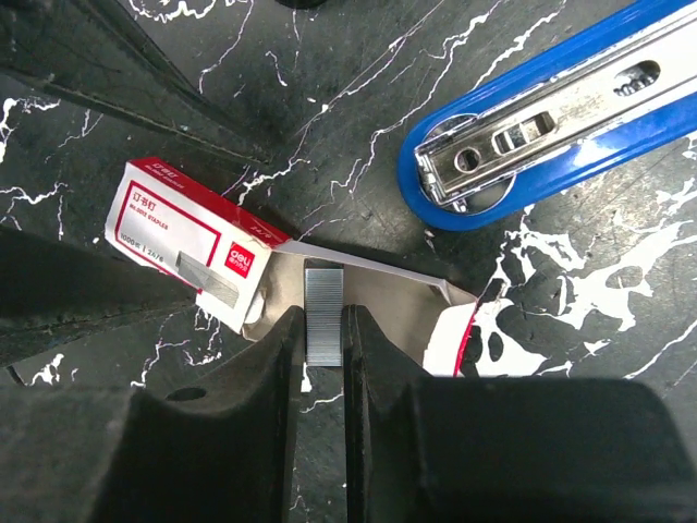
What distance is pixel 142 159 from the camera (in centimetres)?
16.3

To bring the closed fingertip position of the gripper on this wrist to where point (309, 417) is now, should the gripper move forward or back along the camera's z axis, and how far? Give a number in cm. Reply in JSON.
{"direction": "forward", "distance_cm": 2.6}

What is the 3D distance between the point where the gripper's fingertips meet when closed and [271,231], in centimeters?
3.6

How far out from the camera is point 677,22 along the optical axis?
0.277 feet

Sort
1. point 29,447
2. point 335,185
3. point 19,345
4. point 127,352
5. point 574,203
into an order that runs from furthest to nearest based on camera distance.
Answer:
1. point 127,352
2. point 335,185
3. point 574,203
4. point 19,345
5. point 29,447

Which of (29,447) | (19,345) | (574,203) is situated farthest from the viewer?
(574,203)

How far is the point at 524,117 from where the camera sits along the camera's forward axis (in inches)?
3.83

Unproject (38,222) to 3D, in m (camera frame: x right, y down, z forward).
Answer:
(-0.153, -0.021, 0.208)

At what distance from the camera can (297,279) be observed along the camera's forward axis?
0.16 metres

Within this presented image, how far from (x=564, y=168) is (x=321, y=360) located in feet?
0.32

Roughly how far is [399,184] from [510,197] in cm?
3.4

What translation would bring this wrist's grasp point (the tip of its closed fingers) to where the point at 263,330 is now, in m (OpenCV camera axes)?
(-0.025, 0.008, 0.014)

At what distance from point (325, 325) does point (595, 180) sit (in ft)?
0.30

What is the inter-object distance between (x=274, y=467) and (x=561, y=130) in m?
0.09

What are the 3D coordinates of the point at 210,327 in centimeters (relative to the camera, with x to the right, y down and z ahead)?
(-5.9, 2.7, 18.3)

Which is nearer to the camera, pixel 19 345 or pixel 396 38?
pixel 19 345

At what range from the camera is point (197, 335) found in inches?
7.36

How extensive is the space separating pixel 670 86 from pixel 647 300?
0.201ft

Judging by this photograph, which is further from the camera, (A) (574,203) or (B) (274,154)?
(B) (274,154)

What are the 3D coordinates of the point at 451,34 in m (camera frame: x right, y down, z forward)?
(0.030, -0.068, 0.124)

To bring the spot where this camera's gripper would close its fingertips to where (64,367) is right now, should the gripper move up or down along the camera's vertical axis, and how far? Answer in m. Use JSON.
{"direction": "down", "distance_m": 0.038}

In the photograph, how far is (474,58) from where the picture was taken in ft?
0.41

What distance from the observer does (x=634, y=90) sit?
0.295 ft

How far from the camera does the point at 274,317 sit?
0.534ft

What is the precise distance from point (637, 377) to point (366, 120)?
0.12 m

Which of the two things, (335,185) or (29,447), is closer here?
(29,447)

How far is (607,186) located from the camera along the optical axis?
0.12 metres
